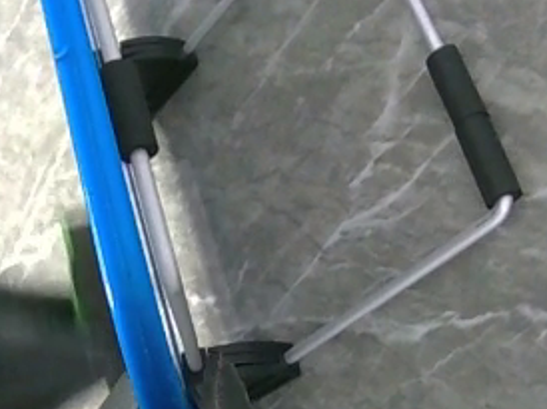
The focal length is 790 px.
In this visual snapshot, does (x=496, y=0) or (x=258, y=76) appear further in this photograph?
(x=258, y=76)

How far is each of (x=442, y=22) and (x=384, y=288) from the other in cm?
8.5

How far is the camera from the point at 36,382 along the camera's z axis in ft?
0.75

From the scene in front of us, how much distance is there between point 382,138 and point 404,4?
44 millimetres

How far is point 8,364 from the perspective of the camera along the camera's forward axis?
8.76 inches

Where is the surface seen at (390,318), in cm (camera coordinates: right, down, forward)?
(3.7, 3.7, 25.5)

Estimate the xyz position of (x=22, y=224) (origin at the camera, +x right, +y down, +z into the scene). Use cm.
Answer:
(-15.5, 1.2, 47.7)

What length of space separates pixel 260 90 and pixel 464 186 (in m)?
0.11

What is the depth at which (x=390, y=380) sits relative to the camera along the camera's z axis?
0.25 metres

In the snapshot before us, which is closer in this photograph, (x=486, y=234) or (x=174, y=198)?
(x=486, y=234)

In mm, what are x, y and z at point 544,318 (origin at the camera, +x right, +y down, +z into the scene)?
(73, 31, 216)

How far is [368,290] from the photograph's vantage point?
26.3 cm

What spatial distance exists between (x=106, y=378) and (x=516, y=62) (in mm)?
152

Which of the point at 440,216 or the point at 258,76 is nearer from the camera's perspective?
the point at 440,216

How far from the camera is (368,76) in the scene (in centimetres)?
27.6

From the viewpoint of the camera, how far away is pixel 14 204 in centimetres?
49.1

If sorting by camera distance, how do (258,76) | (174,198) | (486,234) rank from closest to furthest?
(486,234), (258,76), (174,198)

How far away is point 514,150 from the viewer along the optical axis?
0.23 meters

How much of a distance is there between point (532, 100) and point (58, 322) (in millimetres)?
151

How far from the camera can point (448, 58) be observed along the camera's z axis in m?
0.25

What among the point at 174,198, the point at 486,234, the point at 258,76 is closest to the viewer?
the point at 486,234

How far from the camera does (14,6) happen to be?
0.52 m

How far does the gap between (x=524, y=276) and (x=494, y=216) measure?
0.02m
